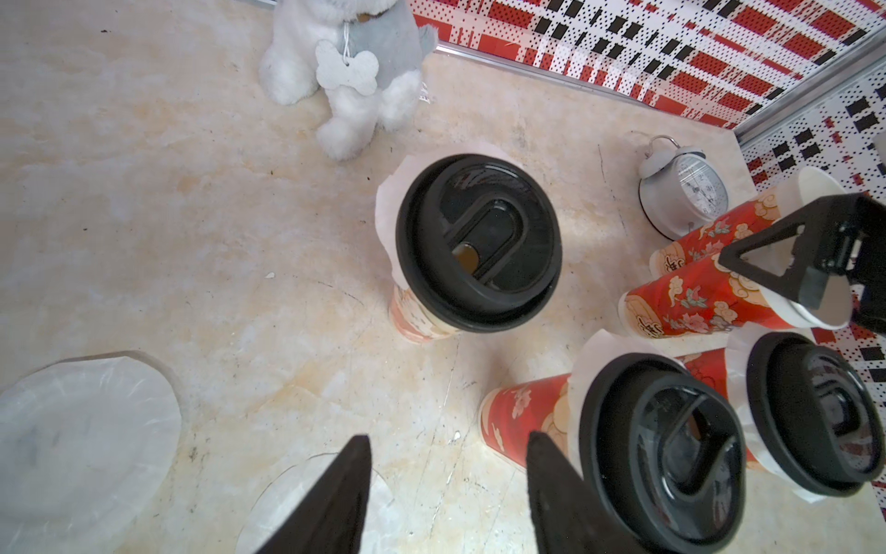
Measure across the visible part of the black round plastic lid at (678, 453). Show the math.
Physical size ~ 8.1 cm
Endpoints: (581, 452), (744, 455)
Size in pixels = sqrt((744 - 581)**2 + (455 - 452)**2) = 163 px
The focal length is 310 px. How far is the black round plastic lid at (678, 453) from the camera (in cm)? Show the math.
Depth = focal length * physical size / size in pixels = 310 * 8.1 / 163 = 15.4 cm
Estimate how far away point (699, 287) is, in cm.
29.8
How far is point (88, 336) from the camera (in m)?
0.235
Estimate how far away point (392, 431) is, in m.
0.277
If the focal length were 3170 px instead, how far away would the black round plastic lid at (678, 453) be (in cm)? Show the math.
Depth = focal length * physical size / size in pixels = 3170 * 8.1 / 163 = 157.5 cm
